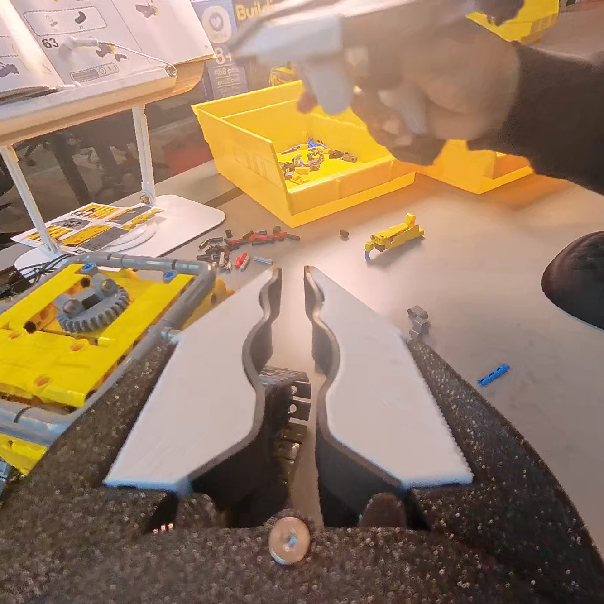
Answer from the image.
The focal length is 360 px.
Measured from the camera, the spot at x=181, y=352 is 9.2 centimeters away.
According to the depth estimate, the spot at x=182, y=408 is 7.6 centimeters from the camera.
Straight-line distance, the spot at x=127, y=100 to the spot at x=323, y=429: 42.1 centimeters.
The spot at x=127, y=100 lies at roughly 37.6 centimeters from the camera.
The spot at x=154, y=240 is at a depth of 44.5 centimeters.
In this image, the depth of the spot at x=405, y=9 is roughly 20.5 centimeters.
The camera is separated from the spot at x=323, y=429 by 7.4 centimeters.
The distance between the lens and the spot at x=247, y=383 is 8.3 centimeters.
